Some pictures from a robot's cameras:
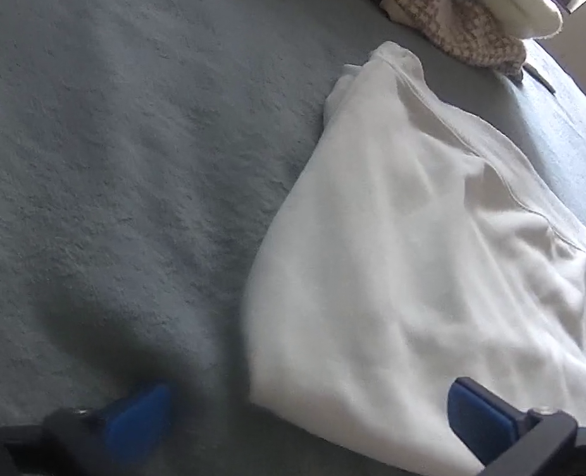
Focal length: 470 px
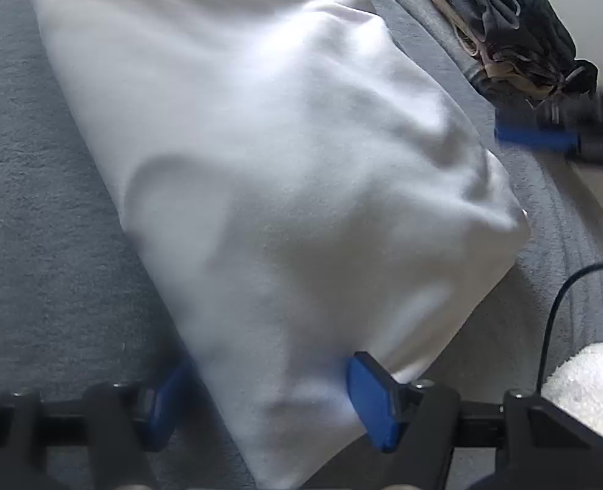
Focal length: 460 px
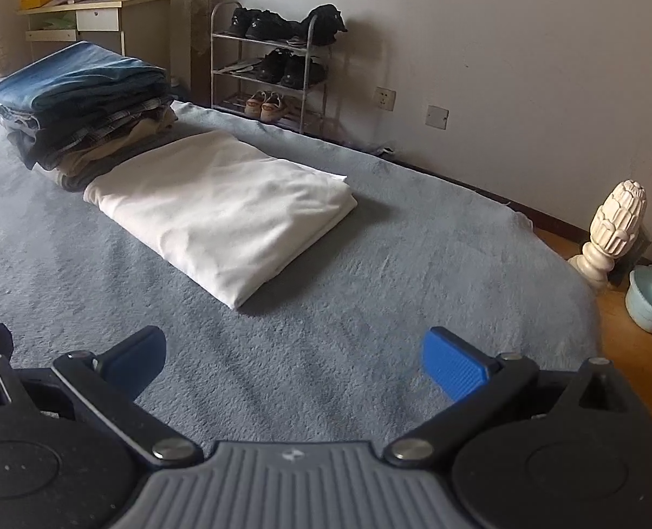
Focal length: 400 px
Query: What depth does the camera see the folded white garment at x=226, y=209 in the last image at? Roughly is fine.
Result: 47 cm
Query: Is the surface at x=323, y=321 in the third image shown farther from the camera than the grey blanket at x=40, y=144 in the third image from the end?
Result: yes
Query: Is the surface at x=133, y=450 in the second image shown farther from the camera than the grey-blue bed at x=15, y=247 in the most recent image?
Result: no
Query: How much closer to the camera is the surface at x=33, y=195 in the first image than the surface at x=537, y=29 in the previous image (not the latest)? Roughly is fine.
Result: 32 cm
